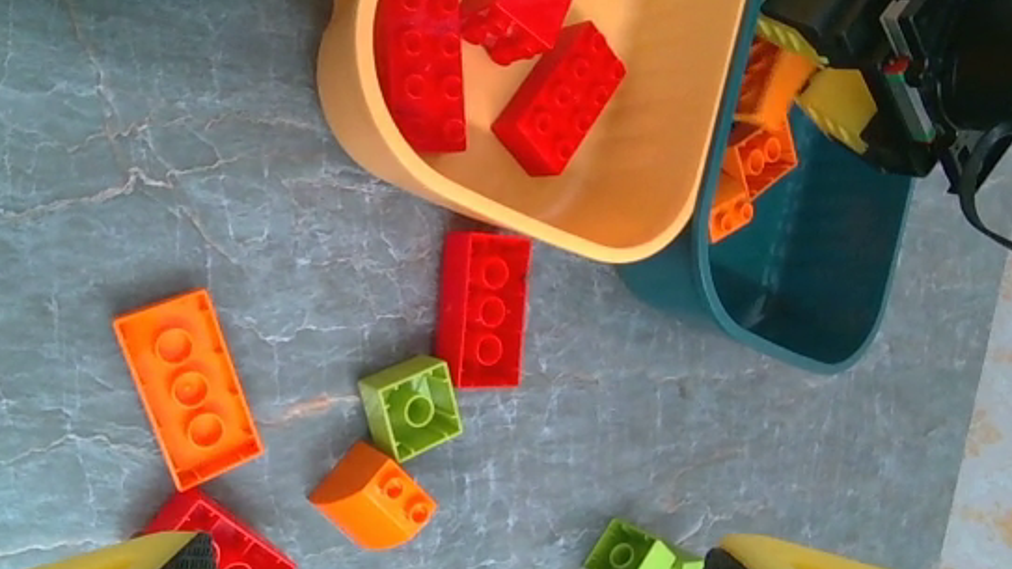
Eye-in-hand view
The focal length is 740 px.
### Pick the item nearer the photo's left edge: the small green brick seen at column 410, row 405 or the orange lego seen at column 174, row 346? Return JSON.
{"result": "the orange lego"}

### To guard the orange lego seen at column 174, row 346 against a sideways collision with the small green brick seen at column 410, row 405, on which side of the orange lego seen at column 174, row 346 should a bumper go, left or right? Return JSON.
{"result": "right"}

